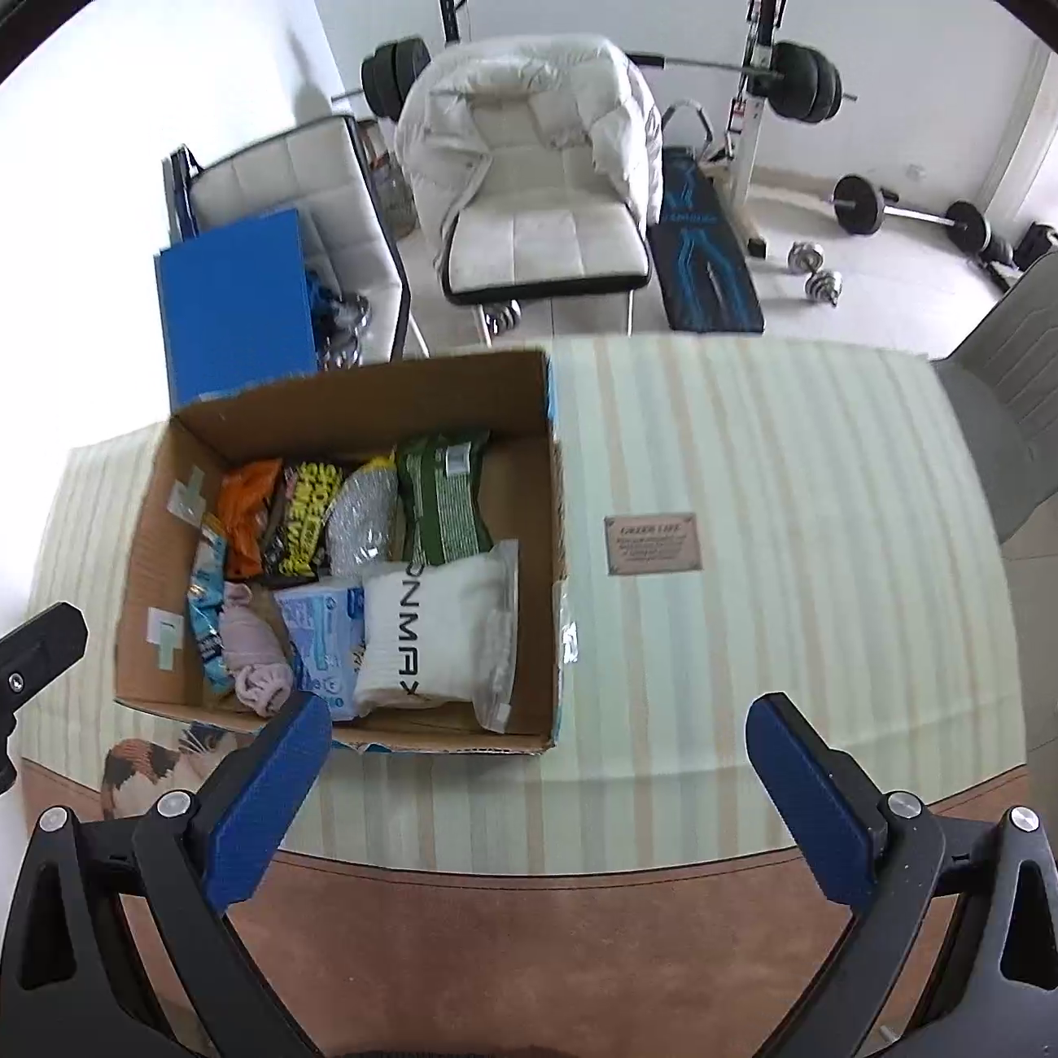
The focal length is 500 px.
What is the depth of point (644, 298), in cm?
137.5
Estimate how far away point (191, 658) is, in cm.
36.3
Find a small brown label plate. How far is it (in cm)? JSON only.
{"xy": [642, 541], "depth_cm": 39.1}
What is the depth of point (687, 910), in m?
0.293
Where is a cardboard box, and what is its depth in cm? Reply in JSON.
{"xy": [357, 413], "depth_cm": 37.6}
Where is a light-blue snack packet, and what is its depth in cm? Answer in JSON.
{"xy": [321, 615], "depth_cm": 31.9}
